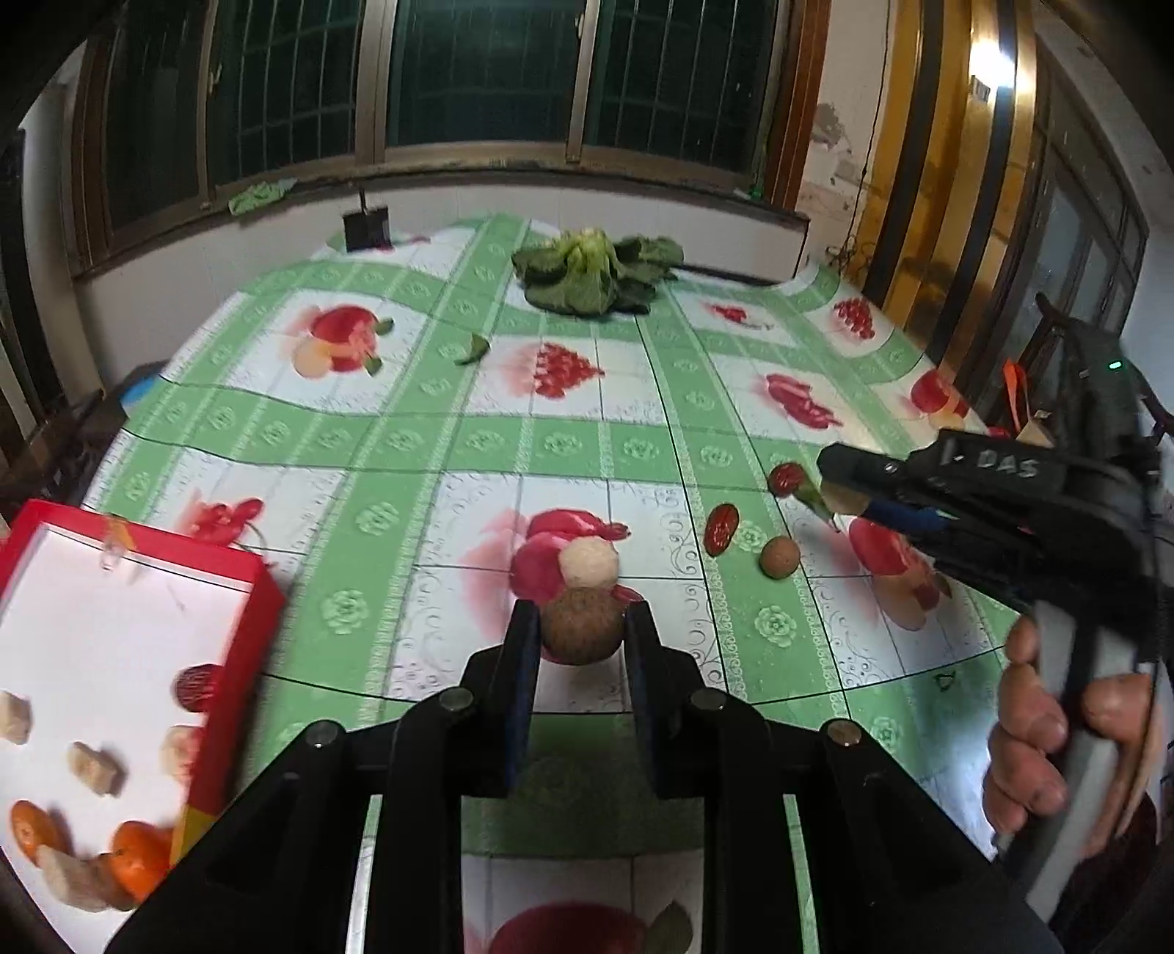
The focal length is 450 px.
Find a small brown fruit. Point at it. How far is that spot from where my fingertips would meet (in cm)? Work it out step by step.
Where the fingertips would meet: at (581, 614), depth ≈ 13.1 cm
Small brown fruit: at (580, 621), depth ≈ 11.1 cm
Forward = object depth − fingertip depth = 11.1 − 13.1 = -2.0 cm
Right of the fingertips ≈ 0.0 cm
Down from the fingertips ≈ -0.3 cm
Straight-line distance = √(forward² + right² + down²) = √((-2.0)² + 0.0² + (-0.3)²) = 2.0 cm
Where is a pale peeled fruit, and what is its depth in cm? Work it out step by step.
Pixel: (588, 561)
Opposite edges: (559, 563), (618, 563)
Size in pixels = 618 − 559 = 59 px
Physical size ≈ 2.6 cm
Depth = focal length × physical size ÷ size in pixels = 450 × 2.6 ÷ 59 = 19.8 cm
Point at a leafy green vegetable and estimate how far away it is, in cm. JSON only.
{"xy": [577, 273], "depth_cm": 43.9}
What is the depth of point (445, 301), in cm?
38.6
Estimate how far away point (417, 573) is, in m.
0.199
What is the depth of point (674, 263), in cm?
53.9
